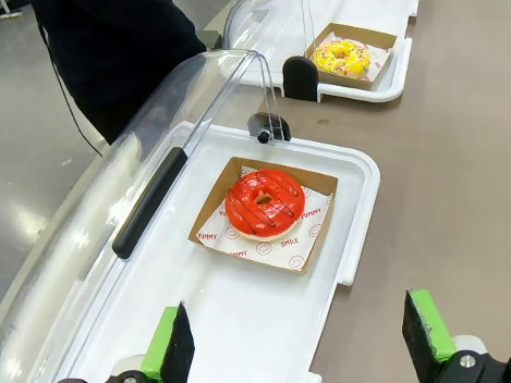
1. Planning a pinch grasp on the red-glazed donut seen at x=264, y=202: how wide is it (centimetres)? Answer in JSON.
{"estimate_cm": 9.1}
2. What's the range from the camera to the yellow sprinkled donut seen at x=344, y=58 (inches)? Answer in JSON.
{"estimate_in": 24.1}
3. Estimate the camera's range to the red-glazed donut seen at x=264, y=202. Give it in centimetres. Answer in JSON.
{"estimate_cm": 45.9}
